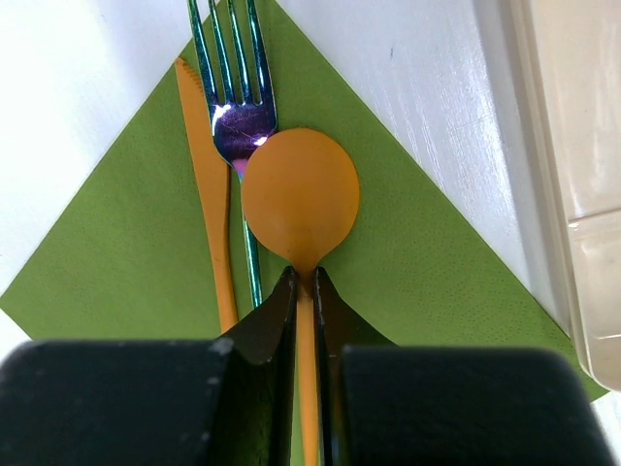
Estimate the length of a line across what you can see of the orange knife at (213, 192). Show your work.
Actual size ≈ 1.2 cm
Opposite edges: (198, 195), (228, 190)
Size in the image = √((228 - 198)² + (195 - 190)²) = 30 px
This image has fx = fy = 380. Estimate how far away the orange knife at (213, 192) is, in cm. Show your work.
Depth = focal length · actual size / size in the image = 380 · 1.2 / 30 = 15.2 cm
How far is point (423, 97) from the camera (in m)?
0.124
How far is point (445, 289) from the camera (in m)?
0.146
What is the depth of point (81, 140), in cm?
15.2
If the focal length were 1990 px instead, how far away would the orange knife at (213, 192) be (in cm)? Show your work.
Depth = focal length · actual size / size in the image = 1990 · 1.2 / 30 = 79.6 cm
